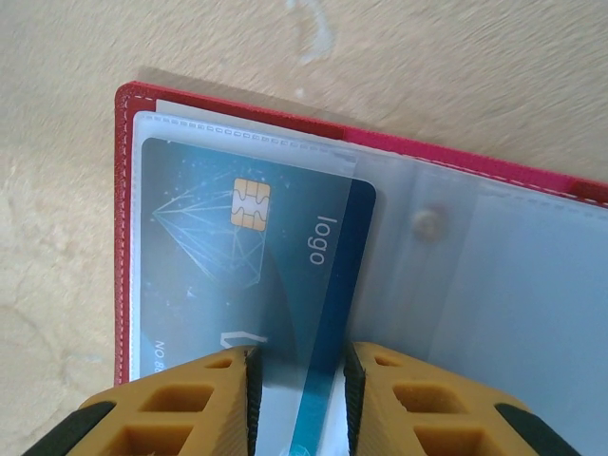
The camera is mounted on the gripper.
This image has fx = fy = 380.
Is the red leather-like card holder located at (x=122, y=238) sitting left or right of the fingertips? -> Left.
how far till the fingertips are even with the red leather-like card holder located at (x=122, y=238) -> 19mm.
